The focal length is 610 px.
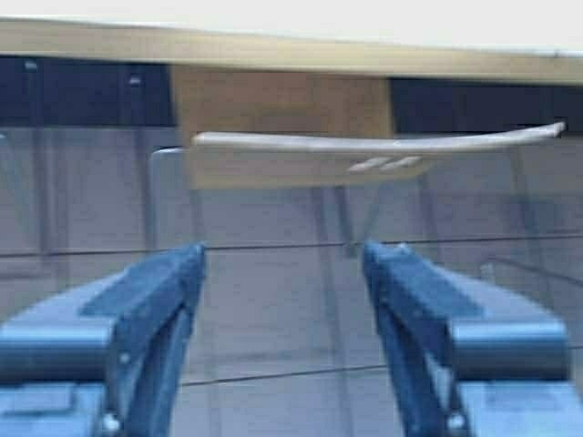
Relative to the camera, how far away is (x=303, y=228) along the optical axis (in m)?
1.339

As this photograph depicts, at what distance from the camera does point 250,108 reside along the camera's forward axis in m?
1.019

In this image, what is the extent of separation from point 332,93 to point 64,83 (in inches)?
22.74

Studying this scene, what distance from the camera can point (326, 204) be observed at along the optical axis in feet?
4.439

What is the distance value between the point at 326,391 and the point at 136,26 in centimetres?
90.6

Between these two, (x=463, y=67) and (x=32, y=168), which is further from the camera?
(x=32, y=168)

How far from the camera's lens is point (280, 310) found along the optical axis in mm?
1308

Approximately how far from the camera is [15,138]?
1218mm

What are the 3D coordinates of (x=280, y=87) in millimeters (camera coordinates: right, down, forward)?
(-21, -252, 1051)

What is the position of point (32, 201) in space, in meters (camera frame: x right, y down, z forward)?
(-0.520, -0.061, 1.204)

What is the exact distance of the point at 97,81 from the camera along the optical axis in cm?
128.7

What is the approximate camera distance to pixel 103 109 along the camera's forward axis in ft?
4.218

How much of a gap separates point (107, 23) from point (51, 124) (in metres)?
0.694

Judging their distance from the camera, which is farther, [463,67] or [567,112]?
[567,112]

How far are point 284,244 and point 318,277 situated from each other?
0.340ft

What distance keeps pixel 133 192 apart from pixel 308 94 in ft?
1.442

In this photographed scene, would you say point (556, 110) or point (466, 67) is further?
point (556, 110)

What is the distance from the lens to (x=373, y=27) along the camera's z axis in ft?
2.390

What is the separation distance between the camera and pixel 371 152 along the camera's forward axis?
611 millimetres

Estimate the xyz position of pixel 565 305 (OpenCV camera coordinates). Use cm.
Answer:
(63.8, 17.2, 139.9)

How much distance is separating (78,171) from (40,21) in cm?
65.1
